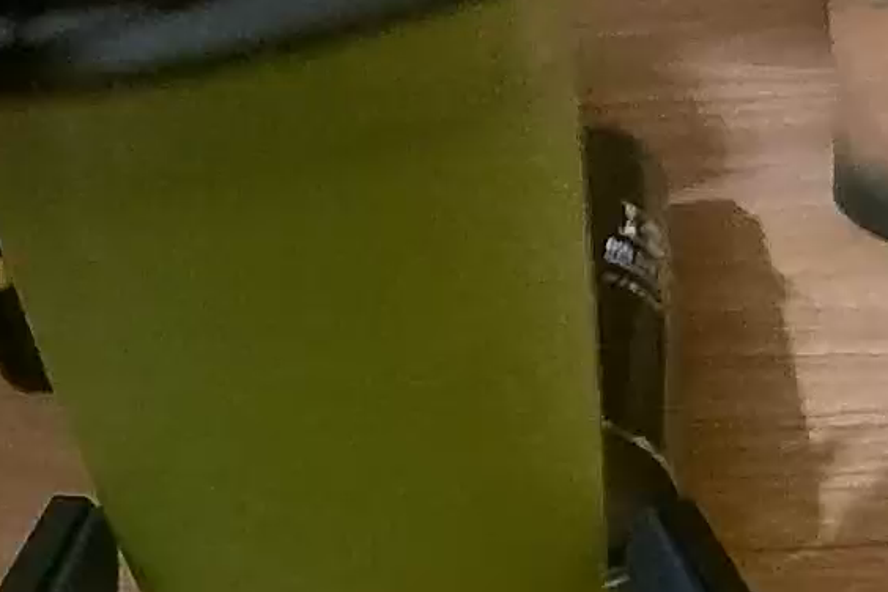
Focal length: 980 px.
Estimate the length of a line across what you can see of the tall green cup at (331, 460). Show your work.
Real size ~ 5.4 cm
Endpoints: (101, 498), (597, 418)
Size in pixels = sqrt((597 - 101)**2 + (498 - 418)**2) = 502 px
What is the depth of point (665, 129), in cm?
45.7
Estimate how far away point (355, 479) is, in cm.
8.8
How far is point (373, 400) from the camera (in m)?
0.08
